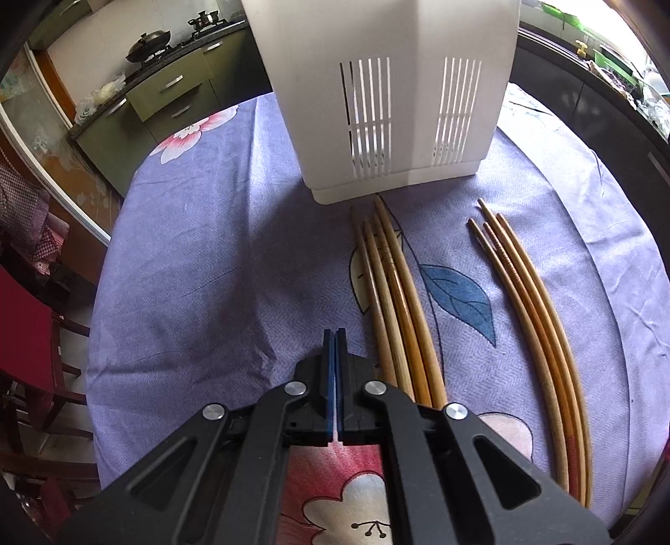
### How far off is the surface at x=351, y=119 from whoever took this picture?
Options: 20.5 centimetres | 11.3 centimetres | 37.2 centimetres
11.3 centimetres

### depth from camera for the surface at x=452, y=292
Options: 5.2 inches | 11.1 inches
5.2 inches

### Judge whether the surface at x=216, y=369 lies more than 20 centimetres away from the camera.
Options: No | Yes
No

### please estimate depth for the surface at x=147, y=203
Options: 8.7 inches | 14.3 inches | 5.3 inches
8.7 inches

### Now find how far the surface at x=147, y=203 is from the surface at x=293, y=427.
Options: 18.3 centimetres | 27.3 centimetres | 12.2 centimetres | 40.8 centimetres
27.3 centimetres

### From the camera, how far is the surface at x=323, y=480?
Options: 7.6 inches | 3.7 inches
3.7 inches

